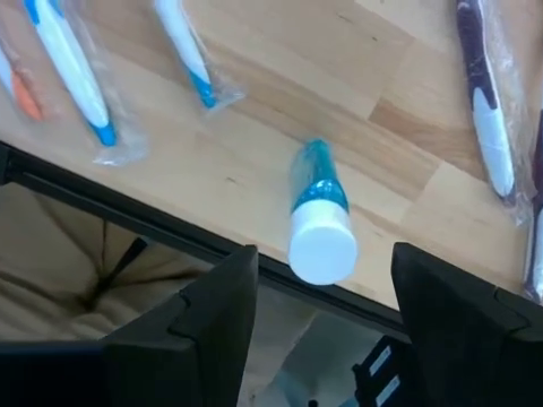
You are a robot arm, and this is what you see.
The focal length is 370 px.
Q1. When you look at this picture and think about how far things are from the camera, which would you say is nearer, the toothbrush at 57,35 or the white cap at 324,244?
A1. white cap

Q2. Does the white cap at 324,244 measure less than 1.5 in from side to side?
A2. yes

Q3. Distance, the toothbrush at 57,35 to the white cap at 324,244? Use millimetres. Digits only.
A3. 158

